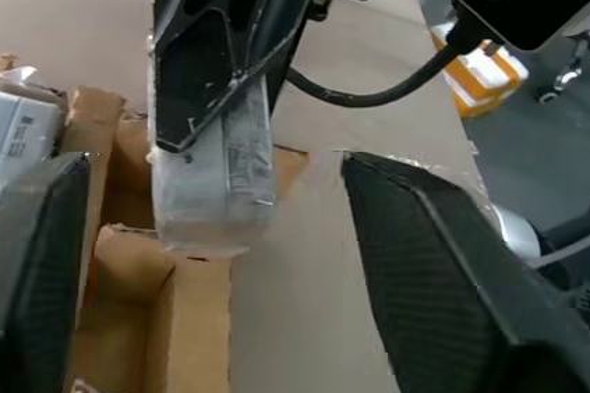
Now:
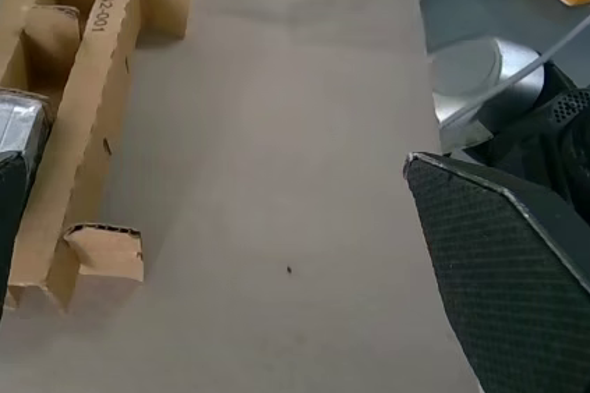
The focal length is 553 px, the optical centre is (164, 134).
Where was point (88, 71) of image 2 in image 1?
[203, 337]
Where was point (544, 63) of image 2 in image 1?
[537, 232]
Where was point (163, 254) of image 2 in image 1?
out of view
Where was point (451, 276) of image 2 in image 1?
on the gripper
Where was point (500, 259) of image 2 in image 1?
on the gripper
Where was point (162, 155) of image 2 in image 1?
out of view
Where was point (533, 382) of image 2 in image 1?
on the gripper
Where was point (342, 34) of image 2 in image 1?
hidden
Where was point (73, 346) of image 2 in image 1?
out of view
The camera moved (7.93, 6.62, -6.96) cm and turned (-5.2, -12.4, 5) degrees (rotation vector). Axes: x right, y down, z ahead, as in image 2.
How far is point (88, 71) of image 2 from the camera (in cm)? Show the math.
In image 1: (203, 337)
Lens distortion: small
Without the rotation = (203, 337) rotated by (5.2, 12.4, -5) degrees = (340, 279)
Parallax in x = 340 - 88 = 252 px
Pixels from centre = 340 - 164 = 176 px
Depth = (focal length * move right - pixels from centre * move ahead) / parallax = (553 * 7.93 - 176 * (-6.96)) / 252 = (4385.29 - (-1224.96)) / 252 = 5610.25 / 252 = 22.3 cm
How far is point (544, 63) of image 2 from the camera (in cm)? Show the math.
In image 1: (537, 232)
Lens distortion: too large to triangulate
Estimated depth ~ 41.5 cm
